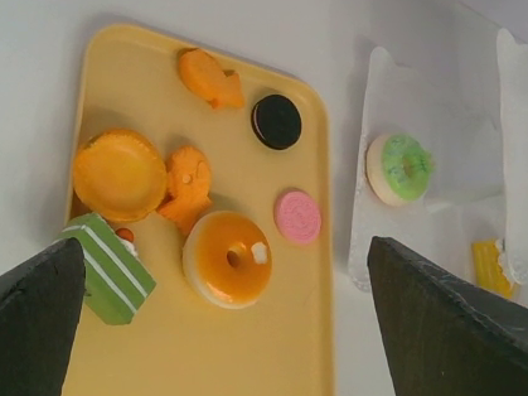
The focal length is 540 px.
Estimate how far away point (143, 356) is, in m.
0.357
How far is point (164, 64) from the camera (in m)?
0.422
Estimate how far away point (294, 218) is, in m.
0.449
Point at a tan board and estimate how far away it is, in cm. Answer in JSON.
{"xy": [197, 391], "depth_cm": 37.2}
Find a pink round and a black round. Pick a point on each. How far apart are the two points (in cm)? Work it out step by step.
Pink round: pixel (298, 215), depth: about 45.2 cm
Black round: pixel (275, 114), depth: about 45.8 cm
Difference in the image plane: about 8.7 cm
Depth difference = 45.8 - 45.2 = 0.6 cm
Straight-line distance = sqrt(difference in the image plane^2 + depth difference^2) = sqrt(8.7^2 + 0.6^2) = 8.7 cm
